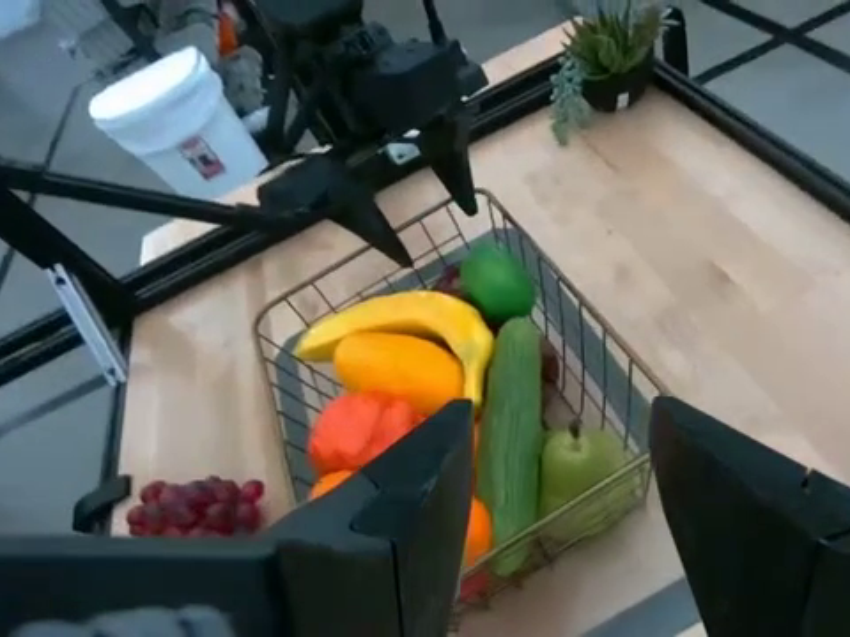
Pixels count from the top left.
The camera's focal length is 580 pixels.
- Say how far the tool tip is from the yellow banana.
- 13 inches
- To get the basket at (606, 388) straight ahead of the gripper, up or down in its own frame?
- Down
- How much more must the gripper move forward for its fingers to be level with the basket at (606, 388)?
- 13 inches
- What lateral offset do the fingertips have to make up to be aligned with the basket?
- Right 3 inches
